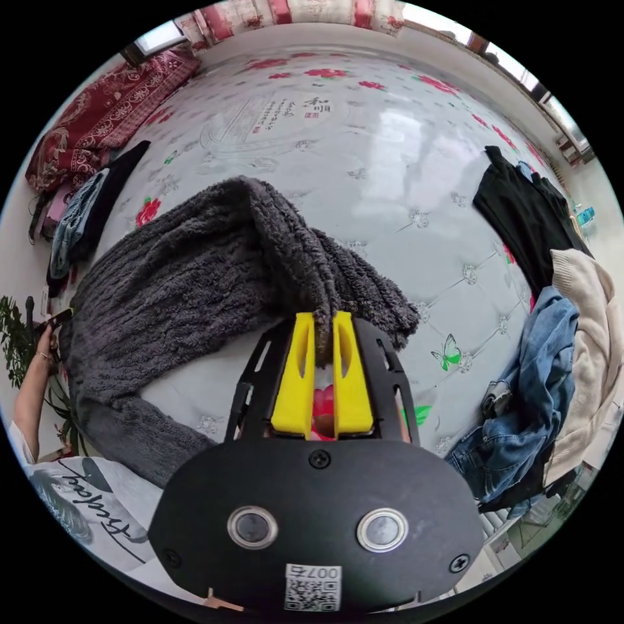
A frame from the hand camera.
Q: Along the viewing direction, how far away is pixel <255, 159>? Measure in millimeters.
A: It's about 233 millimeters away.
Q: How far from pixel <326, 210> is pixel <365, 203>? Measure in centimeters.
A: Roughly 5.8 centimeters in a straight line.
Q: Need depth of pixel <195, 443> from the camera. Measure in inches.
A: Roughly 8.1 inches.
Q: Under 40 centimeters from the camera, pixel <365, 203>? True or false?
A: True
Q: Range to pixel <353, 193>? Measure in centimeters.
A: Approximately 22.3 centimeters.
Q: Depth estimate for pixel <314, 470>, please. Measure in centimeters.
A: The camera is 4.1 centimeters from pixel <314, 470>.
